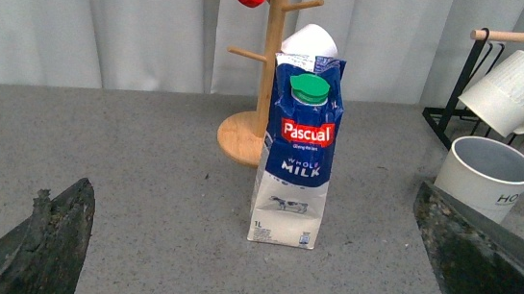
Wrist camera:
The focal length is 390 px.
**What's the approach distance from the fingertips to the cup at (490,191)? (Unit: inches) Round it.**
Close to 9 inches.

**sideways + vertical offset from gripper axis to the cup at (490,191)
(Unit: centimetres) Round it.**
Move 28 centimetres to the right and 20 centimetres down.

